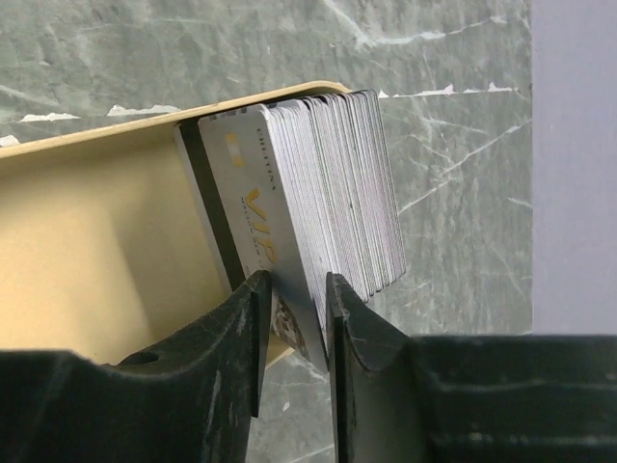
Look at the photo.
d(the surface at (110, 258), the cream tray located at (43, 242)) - 2.3 centimeters.
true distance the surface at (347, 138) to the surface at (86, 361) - 12.0 centimeters.
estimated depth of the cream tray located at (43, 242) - 14.6 centimeters.
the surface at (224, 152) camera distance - 14.8 centimeters.
